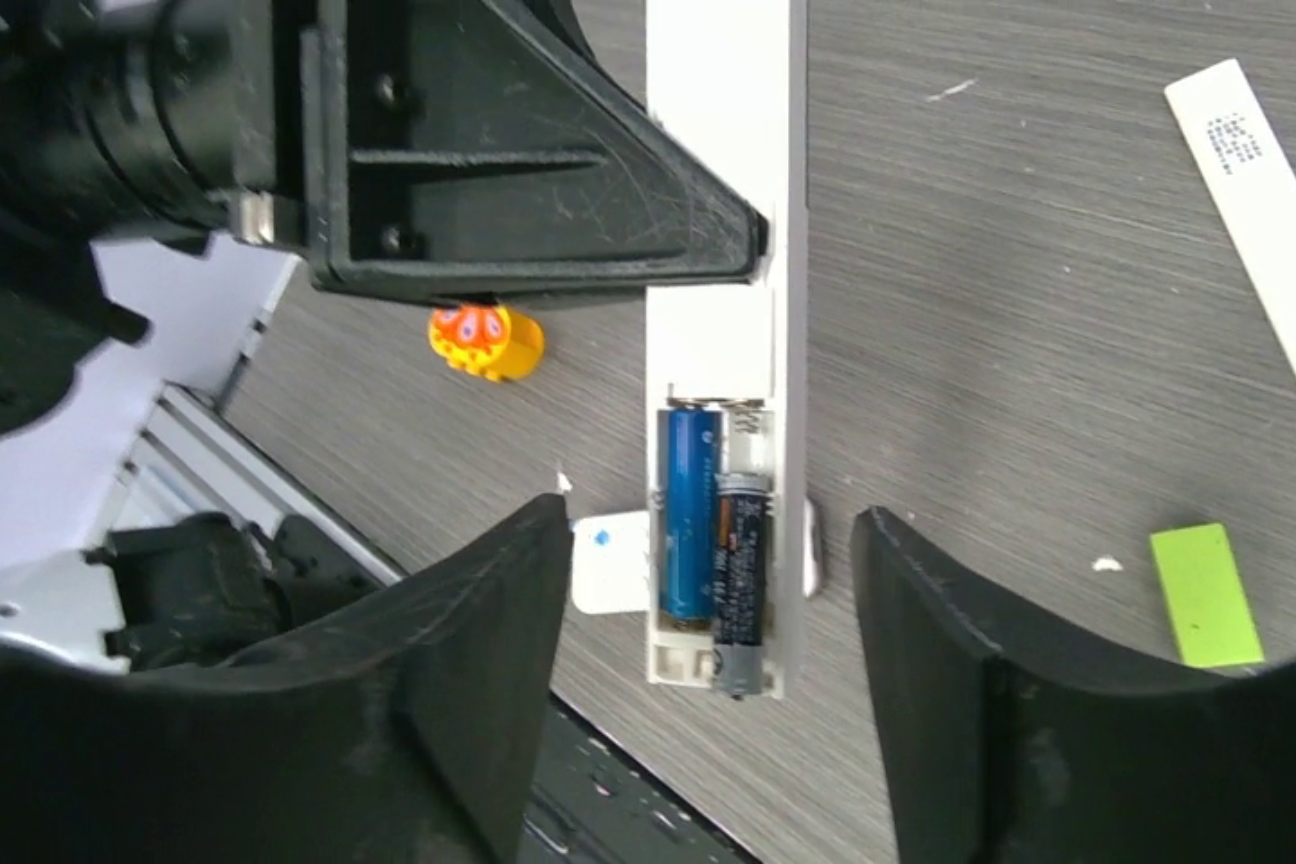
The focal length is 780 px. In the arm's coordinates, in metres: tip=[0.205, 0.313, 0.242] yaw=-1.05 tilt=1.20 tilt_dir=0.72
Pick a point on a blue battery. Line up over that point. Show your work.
Blue battery: pixel (690, 423)
Spot straight below the gripper: (721, 526)
Offset right in the image: about -0.004 m
Offset up in the image: about 0.019 m
Image right, in the arm's axes = (cos(yaw), sin(yaw)) = (cos(-1.05), sin(-1.05)) = (0.498, -0.867)
Image up, in the arm's axes = (-sin(yaw), cos(yaw)) = (0.867, 0.498)
Move = offset right * image right + offset up * image up = -0.004 * (0.498, -0.867) + 0.019 * (0.867, 0.498) = (0.014, 0.013) m
Target = tip + move = (0.205, 0.313) + (0.014, 0.013) = (0.219, 0.326) m
Length of the move = sqrt(0.014^2 + 0.013^2) = 0.019 m
Lined up already (within 0.02 m)? 0.019 < 0.02, so yes
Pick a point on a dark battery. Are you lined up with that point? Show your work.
Dark battery: pixel (738, 486)
Spot straight below the gripper: (721, 526)
Offset right in the image: about 0.004 m
Offset up in the image: about 0.008 m
Image right, in the arm's axes = (cos(yaw), sin(yaw)) = (cos(-1.05), sin(-1.05)) = (0.498, -0.867)
Image up, in the arm's axes = (-sin(yaw), cos(yaw)) = (0.867, 0.498)
Move = offset right * image right + offset up * image up = 0.004 * (0.498, -0.867) + 0.008 * (0.867, 0.498) = (0.009, 0.001) m
Target = tip + move = (0.205, 0.313) + (0.009, 0.001) = (0.214, 0.314) m
Length of the move = sqrt(0.009^2 + 0.001^2) = 0.009 m
Lined up (within 0.02 m)? 0.009 < 0.02, so yes
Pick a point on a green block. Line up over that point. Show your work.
Green block: pixel (1215, 634)
Spot straight below the gripper: (721, 526)
Offset right in the image: about 0.097 m
Offset up in the image: about -0.018 m
Image right, in the arm's axes = (cos(yaw), sin(yaw)) = (cos(-1.05), sin(-1.05)) = (0.498, -0.867)
Image up, in the arm's axes = (-sin(yaw), cos(yaw)) = (0.867, 0.498)
Move = offset right * image right + offset up * image up = 0.097 * (0.498, -0.867) + (-0.018) * (0.867, 0.498) = (0.033, -0.093) m
Target = tip + move = (0.205, 0.313) + (0.033, -0.093) = (0.238, 0.220) m
Length of the move = sqrt(0.033^2 + (-0.093)^2) = 0.099 m
Lined up already (within 0.02 m)? 0.099 >= 0.02, so no
